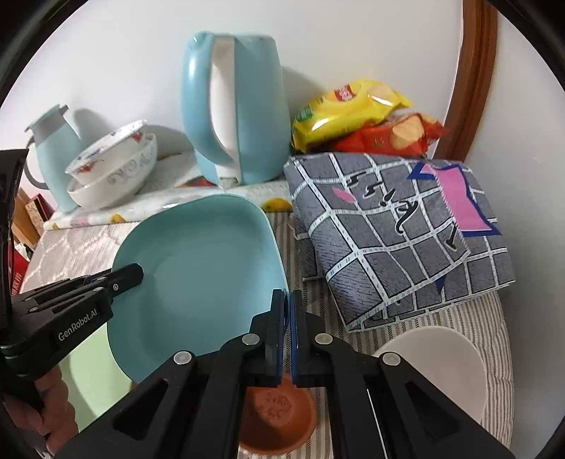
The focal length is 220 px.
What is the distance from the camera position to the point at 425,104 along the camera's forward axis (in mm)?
315

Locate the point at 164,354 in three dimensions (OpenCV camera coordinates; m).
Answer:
(-0.093, 0.087, 0.131)

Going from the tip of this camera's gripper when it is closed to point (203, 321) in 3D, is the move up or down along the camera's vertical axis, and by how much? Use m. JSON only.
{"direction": "down", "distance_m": 0.024}

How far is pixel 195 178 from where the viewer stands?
1.070 ft

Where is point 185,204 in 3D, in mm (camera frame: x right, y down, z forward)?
(-86, -30, 171)

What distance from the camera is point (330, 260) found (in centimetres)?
16.5

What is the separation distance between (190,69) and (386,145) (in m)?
0.23

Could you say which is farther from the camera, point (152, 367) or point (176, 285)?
point (176, 285)

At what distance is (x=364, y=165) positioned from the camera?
21.2 centimetres

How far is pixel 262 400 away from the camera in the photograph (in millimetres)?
139

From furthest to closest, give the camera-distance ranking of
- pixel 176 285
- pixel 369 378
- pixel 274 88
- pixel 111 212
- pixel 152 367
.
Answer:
pixel 111 212 → pixel 274 88 → pixel 176 285 → pixel 152 367 → pixel 369 378

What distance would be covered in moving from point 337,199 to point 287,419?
0.20 metres

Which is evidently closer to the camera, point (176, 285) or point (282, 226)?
point (176, 285)

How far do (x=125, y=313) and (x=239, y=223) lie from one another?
12.3 centimetres

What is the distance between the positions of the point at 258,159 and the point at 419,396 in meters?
0.28

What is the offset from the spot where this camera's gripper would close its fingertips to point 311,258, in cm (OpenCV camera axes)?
(2.2, -2.0, 7.6)

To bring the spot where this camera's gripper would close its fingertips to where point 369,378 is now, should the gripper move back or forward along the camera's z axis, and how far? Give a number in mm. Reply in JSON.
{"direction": "back", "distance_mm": 69}

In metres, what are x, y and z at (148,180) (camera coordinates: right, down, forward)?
(-0.258, -0.111, 0.336)

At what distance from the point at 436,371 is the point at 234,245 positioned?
20.9 cm

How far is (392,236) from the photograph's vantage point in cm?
19.1

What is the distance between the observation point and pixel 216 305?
0.15 m

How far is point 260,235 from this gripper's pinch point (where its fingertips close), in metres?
0.06

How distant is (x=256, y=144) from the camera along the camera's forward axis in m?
0.25

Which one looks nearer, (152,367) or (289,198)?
(152,367)

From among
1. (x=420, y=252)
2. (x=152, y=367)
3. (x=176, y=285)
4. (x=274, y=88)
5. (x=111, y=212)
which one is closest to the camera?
(x=152, y=367)

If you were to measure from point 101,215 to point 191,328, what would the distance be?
0.28 m

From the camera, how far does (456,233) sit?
7.45 inches
